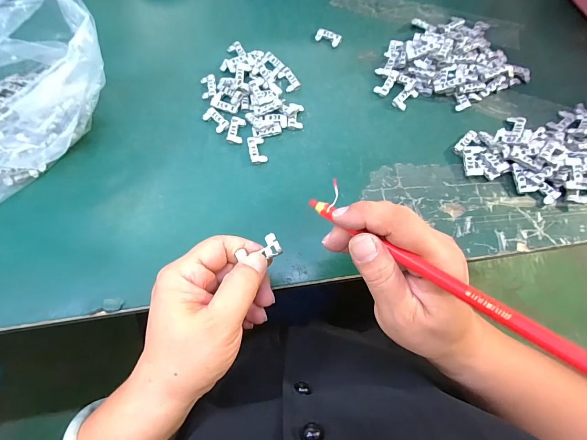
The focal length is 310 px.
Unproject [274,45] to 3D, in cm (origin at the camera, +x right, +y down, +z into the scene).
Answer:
(-2.2, -20.8, 37.3)

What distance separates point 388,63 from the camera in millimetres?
353

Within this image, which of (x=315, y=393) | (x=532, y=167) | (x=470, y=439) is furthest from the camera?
(x=532, y=167)

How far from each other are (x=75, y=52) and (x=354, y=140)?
0.26 metres

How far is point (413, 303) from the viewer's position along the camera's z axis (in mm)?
178

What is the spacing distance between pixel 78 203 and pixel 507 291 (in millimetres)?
1104

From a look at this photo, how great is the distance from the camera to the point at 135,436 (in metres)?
0.18

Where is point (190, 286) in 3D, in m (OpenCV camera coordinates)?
(-0.063, 0.041, 0.191)

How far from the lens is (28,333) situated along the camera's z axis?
100.1 centimetres

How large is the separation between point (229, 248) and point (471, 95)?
308 mm

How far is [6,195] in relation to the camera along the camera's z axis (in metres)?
0.31

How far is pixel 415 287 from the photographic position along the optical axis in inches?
7.18

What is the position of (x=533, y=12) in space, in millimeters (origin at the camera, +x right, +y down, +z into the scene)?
(297, -257, 386)

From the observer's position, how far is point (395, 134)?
0.33m

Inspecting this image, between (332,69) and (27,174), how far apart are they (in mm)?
340

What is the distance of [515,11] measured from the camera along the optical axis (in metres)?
0.39

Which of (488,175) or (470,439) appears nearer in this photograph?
(470,439)

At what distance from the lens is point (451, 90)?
339mm

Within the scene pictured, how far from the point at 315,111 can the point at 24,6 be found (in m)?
0.27

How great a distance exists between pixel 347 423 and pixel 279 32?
0.40 meters

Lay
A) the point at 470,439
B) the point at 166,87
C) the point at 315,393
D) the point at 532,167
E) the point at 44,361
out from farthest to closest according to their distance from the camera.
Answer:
the point at 44,361 > the point at 166,87 > the point at 532,167 > the point at 315,393 > the point at 470,439

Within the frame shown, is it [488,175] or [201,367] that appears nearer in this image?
[201,367]

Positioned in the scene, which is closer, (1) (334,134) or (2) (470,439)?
(2) (470,439)
